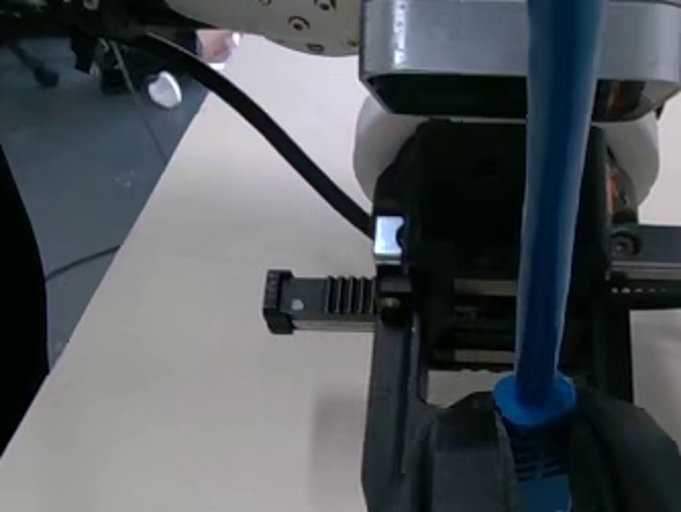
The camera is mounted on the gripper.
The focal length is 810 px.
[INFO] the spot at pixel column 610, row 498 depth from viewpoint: 6.9 cm
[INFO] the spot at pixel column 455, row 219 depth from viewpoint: 14.8 cm
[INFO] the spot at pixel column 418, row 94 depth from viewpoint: 10.3 cm
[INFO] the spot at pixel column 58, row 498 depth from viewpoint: 19.3 cm
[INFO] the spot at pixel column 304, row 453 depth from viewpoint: 19.2 cm
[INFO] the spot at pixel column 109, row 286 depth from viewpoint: 26.5 cm
